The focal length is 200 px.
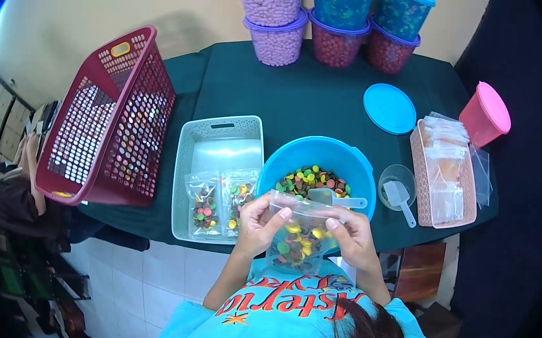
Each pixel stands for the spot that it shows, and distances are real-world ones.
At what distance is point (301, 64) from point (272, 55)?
11.7cm

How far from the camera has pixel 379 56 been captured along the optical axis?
1.789 feet

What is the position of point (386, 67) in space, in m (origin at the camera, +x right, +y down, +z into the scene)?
(0.428, -0.363, 0.569)

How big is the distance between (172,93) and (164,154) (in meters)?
0.23

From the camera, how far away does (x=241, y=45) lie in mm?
697

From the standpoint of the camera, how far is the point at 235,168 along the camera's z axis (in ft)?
1.70

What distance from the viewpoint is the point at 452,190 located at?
16.77 inches

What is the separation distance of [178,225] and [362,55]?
82.1cm

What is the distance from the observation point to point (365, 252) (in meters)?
0.22

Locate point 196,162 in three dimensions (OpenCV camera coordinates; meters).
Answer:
(-0.220, -0.017, 0.556)

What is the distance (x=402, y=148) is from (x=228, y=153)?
0.53 m

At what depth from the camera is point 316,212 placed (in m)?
0.24

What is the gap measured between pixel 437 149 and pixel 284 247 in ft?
1.65

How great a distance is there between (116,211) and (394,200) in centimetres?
83.6

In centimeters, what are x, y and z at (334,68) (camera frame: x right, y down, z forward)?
(23.1, -36.0, 62.4)

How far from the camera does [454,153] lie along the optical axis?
0.41 metres

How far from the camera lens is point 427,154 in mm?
416

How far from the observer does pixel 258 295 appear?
9.06 inches
